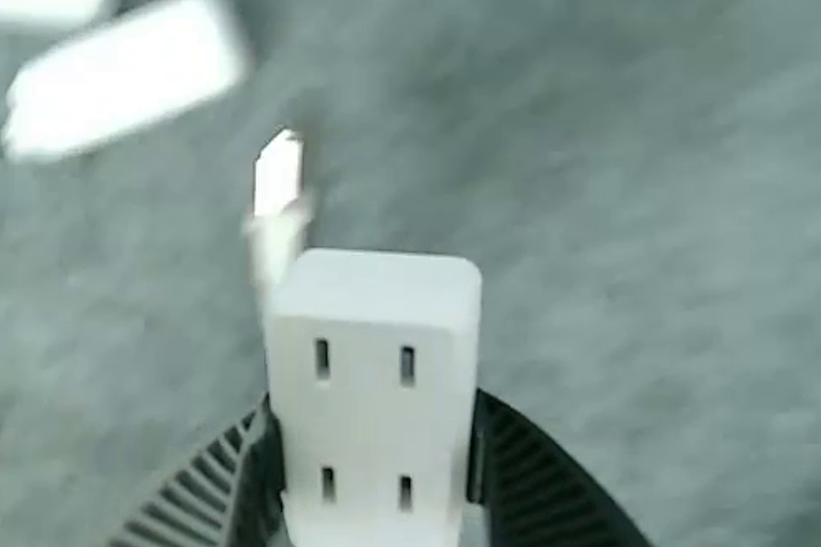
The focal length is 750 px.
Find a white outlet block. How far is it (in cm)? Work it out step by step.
Position in the image: (371, 333)
Opposite edges: (273, 409), (471, 420)
Size in the image = √((471 − 273)² + (420 − 409)²) = 198 px
Actual size ≈ 3.0 cm
Distance from the camera = focal length × actual size / size in the image = 750 × 3.0 / 198 = 11.4 cm
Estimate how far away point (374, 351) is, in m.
0.108
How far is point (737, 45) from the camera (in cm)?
17.6
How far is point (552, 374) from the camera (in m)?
0.208
